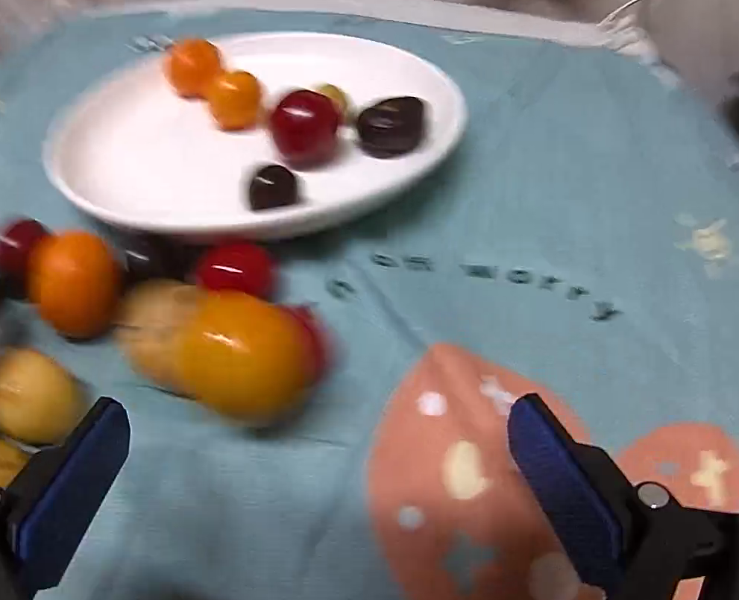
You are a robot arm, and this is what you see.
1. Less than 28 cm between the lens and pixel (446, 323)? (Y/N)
Y
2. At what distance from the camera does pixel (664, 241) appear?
20.8 cm
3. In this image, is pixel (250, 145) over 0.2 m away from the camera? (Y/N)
Y
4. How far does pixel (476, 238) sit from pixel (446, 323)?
5.6 cm
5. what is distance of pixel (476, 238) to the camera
21.8 cm
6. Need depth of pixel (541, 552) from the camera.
12.1 cm
